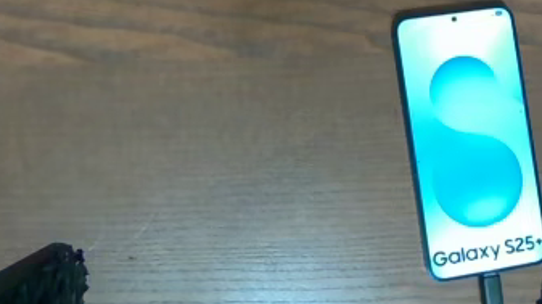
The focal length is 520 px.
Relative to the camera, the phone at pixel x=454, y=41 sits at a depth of 313 mm.
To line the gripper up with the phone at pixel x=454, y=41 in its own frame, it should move 82 mm to the right and 39 mm down.
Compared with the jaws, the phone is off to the right.
